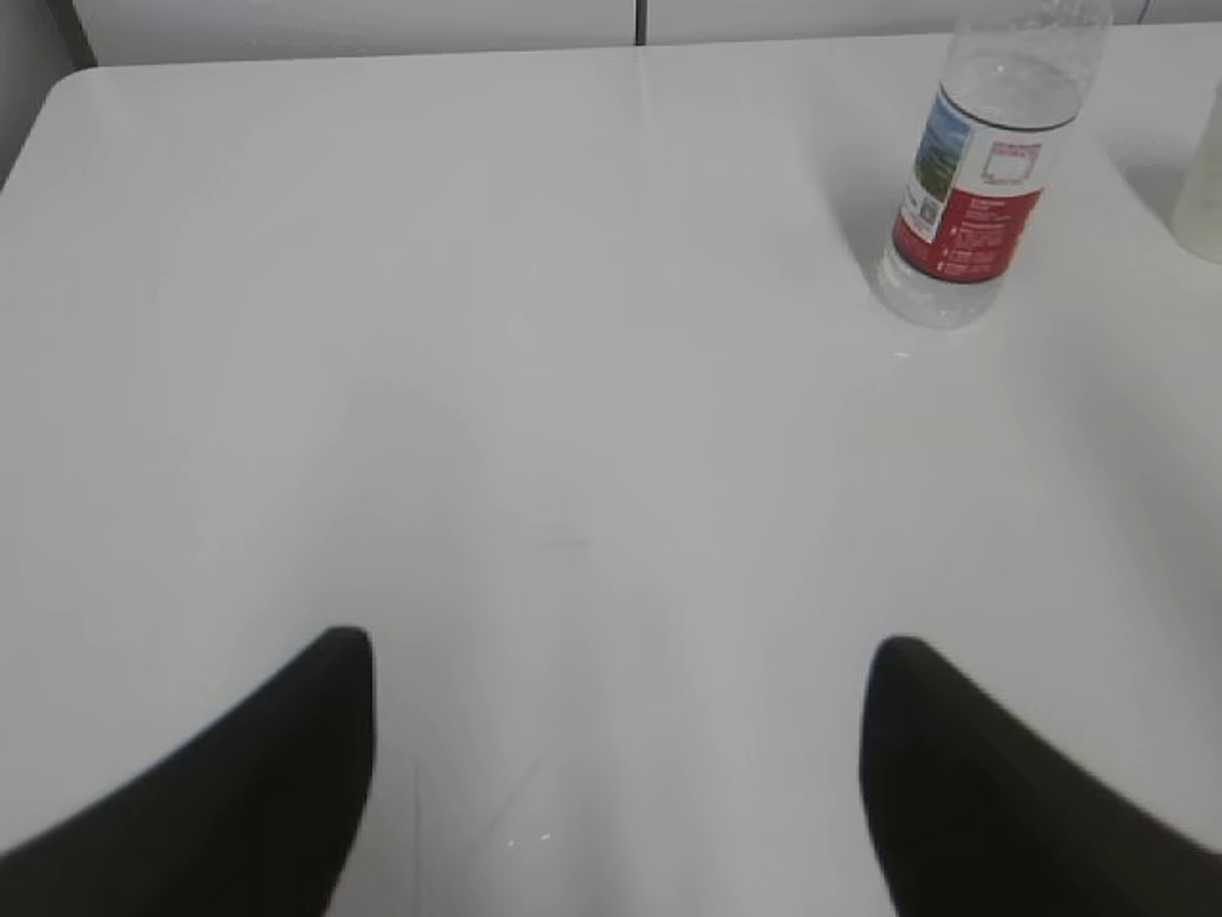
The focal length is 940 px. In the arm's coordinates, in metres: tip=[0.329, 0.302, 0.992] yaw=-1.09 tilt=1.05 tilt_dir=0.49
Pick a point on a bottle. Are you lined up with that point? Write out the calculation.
Bottle: pixel (1024, 58)
Spot straight below the gripper: below the picture
Gap right in the picture ~ 0.159 m
Gap up in the picture ~ 0.305 m
Picture right, in the arm's axes = (cos(yaw), sin(yaw)) = (cos(-1.09), sin(-1.09)) = (0.462, -0.887)
Picture up, in the arm's axes = (-sin(yaw), cos(yaw)) = (0.887, 0.462)
Move = gap right * picture right + gap up * picture up = 0.159 * (0.462, -0.887) + 0.305 * (0.887, 0.462) = (0.344, 0.000) m
New position = tip + move = (0.329, 0.302) + (0.344, 0.000) = (0.673, 0.302) m
Length of the move = sqrt(0.344**2 + 0.000**2) = 0.344 m
Lined up (within 0.02 m)? 0.344 >= 0.02, so no
